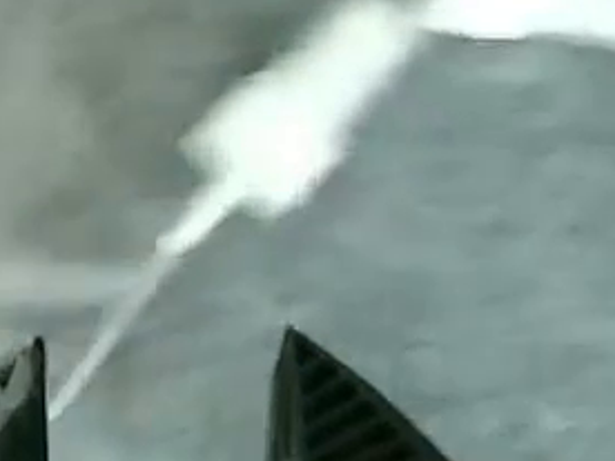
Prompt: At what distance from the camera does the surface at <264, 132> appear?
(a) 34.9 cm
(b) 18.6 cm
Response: b

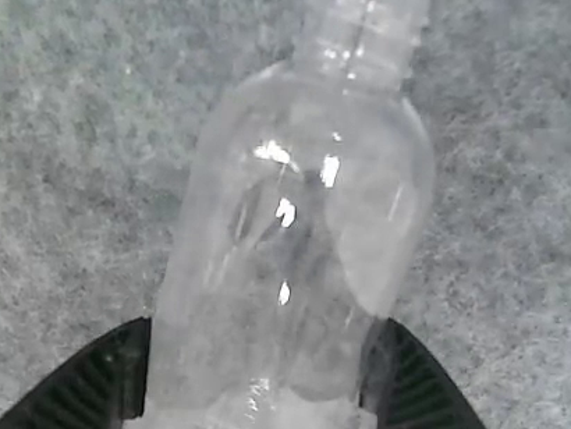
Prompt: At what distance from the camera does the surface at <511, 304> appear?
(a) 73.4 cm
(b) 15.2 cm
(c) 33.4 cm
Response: b

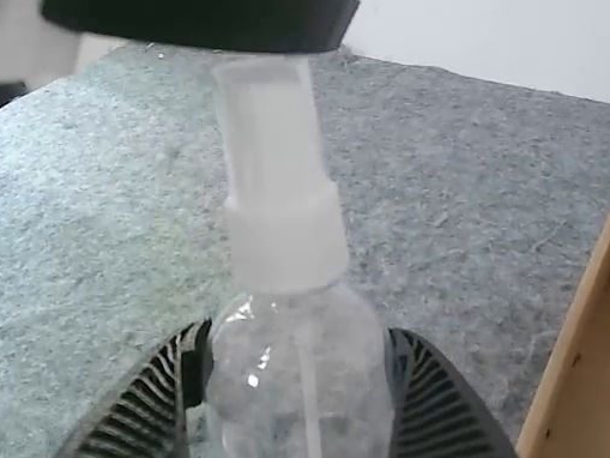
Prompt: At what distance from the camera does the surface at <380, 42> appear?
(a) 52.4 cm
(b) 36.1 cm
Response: a

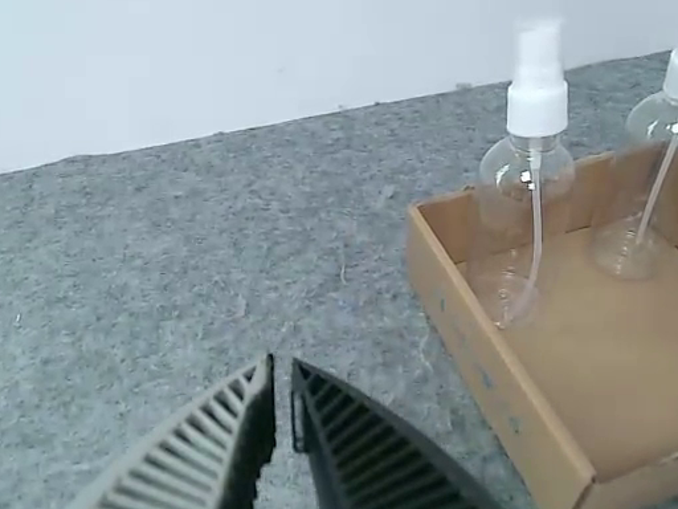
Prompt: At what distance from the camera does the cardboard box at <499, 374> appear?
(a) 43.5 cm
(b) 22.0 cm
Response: b

